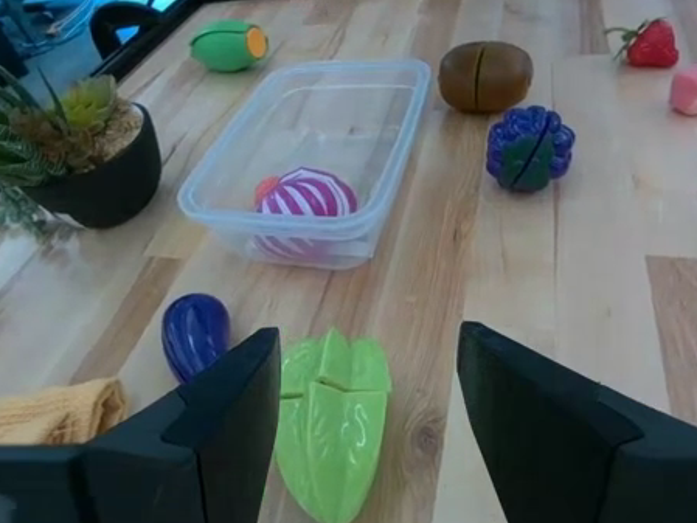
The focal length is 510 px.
1. Should the robot shift its gripper right or left to make more space between the gripper and the tupperware?
A. left
B. right
A. left
2. Estimate from the photo: is the plant pot at <121, 171> within 53 cm of the gripper's fingertips in a straight line?
A. Yes
B. No
A. Yes
3. Does forward motion of 76 cm put the gripper's fingertips on the near side of the point level with the tupperware?
A. No
B. Yes
A. No
